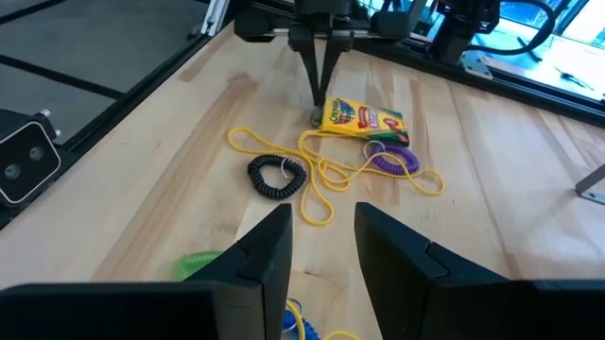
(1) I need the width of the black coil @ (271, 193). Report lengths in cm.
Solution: 4.9 cm.
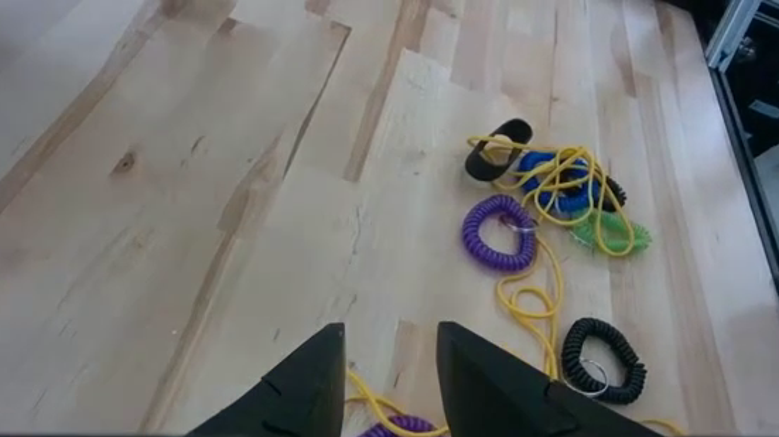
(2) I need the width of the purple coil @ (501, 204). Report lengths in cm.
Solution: 4.9 cm.
